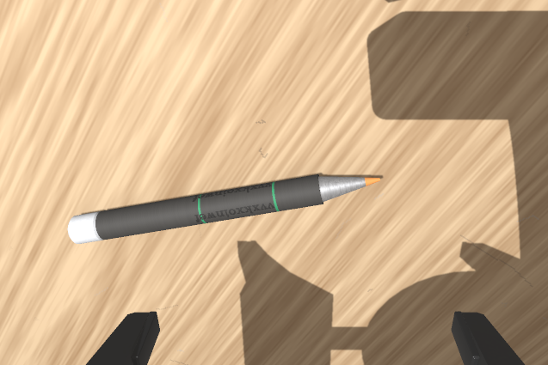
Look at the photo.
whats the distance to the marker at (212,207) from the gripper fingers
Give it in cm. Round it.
Distance is 6cm.

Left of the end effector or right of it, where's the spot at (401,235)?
It's right for the spot at (401,235).

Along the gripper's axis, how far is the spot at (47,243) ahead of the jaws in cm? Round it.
Something like 6cm.

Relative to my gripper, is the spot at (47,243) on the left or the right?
That's left.

